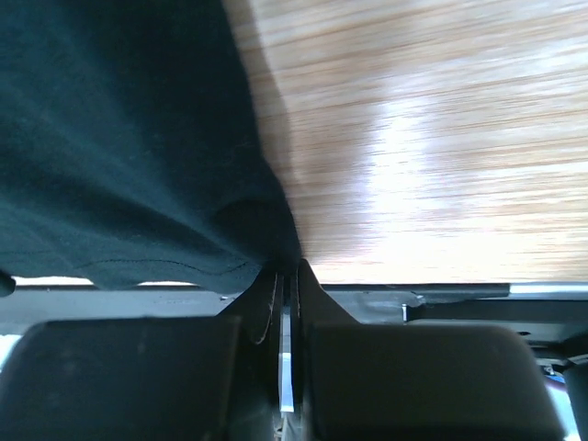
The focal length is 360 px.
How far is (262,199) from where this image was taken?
0.378 ft

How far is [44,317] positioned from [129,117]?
258mm

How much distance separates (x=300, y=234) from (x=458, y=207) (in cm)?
5.5

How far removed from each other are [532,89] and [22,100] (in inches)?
4.55

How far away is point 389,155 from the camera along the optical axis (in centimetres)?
9.5

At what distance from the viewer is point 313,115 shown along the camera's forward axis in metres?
0.087

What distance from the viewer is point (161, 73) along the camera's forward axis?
3.02 inches

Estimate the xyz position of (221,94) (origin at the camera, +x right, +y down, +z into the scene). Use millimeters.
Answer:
(-17, -29, 82)

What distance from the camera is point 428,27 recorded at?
6.6 cm

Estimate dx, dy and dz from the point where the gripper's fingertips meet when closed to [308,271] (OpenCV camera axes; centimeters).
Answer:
(0.7, -0.1, -2.9)

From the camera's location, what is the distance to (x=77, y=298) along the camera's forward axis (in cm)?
23.0

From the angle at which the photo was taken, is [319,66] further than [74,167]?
No

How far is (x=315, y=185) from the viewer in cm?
10.9

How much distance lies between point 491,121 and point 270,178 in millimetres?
59

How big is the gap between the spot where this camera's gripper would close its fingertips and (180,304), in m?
0.105

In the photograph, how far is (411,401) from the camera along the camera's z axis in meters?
0.030

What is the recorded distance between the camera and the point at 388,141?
91 mm

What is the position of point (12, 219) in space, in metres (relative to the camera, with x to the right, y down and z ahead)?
(-0.109, 0.000, 0.137)

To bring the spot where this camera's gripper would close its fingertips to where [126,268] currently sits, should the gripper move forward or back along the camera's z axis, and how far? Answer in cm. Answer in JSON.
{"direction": "forward", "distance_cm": 2.2}

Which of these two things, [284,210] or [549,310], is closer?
[284,210]

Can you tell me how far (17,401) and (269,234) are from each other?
10.0 centimetres

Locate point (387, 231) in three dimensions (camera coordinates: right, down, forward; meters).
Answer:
(0.032, 0.004, 0.126)

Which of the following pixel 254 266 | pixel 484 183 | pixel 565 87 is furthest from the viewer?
pixel 254 266

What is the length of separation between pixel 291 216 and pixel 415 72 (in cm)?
6.4

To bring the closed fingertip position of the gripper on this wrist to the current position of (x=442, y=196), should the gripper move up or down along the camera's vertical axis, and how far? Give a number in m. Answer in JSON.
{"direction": "up", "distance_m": 0.025}

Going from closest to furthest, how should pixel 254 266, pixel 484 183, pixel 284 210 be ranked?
pixel 484 183
pixel 284 210
pixel 254 266

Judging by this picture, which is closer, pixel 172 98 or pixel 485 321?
pixel 172 98
